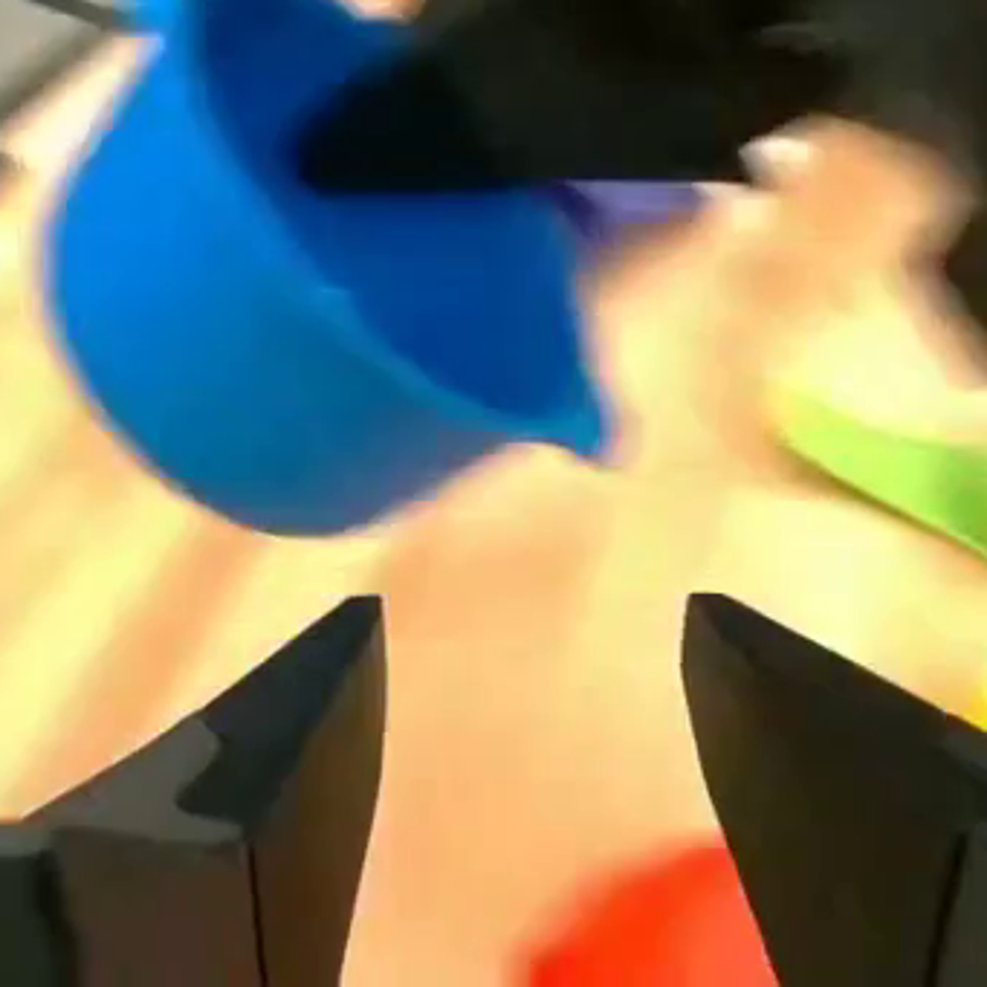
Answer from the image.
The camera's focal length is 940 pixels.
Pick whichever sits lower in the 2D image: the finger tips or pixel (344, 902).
Pixel (344, 902).
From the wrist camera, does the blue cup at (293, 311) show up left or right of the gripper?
Left.
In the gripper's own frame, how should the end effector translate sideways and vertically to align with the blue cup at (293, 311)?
Left: 2.8 cm; up: 3.5 cm.
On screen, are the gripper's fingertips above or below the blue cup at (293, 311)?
Below.
